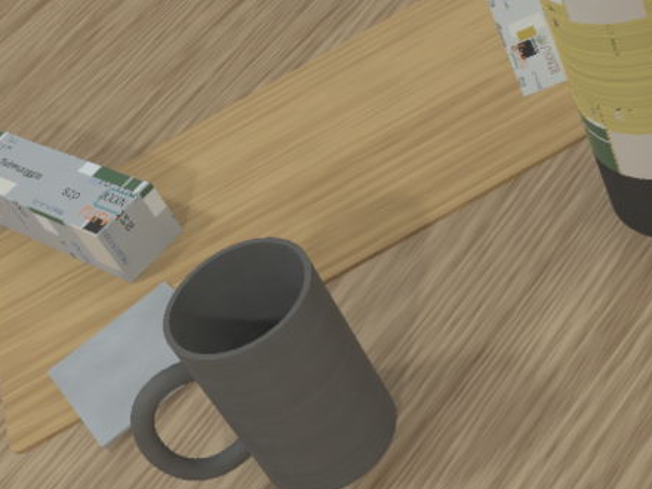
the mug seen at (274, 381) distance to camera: 51.0 centimetres.
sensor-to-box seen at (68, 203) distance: 73.7 centimetres.
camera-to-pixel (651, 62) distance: 50.9 centimetres.
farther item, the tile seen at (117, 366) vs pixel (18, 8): Pixel (18, 8).
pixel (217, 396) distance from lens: 52.3 centimetres.
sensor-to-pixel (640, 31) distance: 50.0 centimetres.
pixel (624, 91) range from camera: 52.4 centimetres.
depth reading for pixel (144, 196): 71.7 centimetres.
